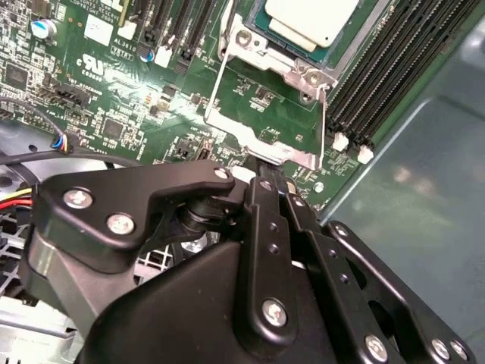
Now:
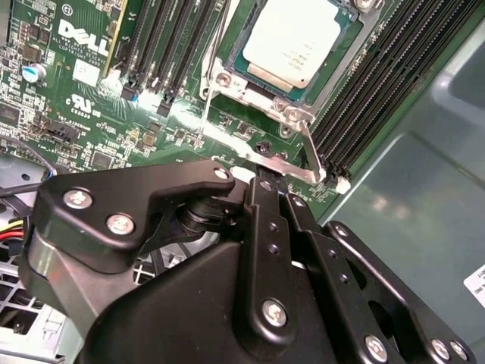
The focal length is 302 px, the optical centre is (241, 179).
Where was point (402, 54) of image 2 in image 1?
[432, 11]
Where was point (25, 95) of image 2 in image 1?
[34, 55]
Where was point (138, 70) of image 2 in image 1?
[154, 26]
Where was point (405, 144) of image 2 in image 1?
[432, 109]
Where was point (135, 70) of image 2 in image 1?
[151, 26]
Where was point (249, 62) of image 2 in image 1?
[271, 18]
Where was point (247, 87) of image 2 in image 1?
[268, 46]
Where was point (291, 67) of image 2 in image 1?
[315, 23]
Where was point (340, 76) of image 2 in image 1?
[365, 35]
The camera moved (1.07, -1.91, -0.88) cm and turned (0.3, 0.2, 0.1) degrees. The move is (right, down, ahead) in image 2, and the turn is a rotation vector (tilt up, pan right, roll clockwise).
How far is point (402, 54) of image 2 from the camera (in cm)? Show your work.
Same point in image 1: (432, 11)
Lens distortion: small
Corrected for the turn = (432, 11) rotated by (-0.3, -0.2, -0.1) degrees = (430, 13)
Shift in y = 13 − 54 = -41 px
Pixels from centre = 13 − 179 = -166 px
Depth = (focal length × move down − pixels from centre × move ahead) ÷ shift = (302 × (-1.91) − (-166) × (-0.88)) ÷ (-41) = (-576.82 − 146.08) ÷ (-41) = -722.9 ÷ (-41) = 17.6 cm
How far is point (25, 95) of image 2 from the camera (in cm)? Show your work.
Same point in image 1: (34, 55)
Lens distortion: small
Corrected for the turn = (34, 55) rotated by (-0.3, -0.2, -0.1) degrees = (33, 57)
Shift in y = 57 − 95 = -38 px
Pixels from centre = 57 − 179 = -122 px
Depth = (focal length × move down − pixels from centre × move ahead) ÷ shift = (302 × (-1.91) − (-122) × (-0.88)) ÷ (-38) = (-576.82 − 107.36) ÷ (-38) = -684.18 ÷ (-38) = 18.0 cm
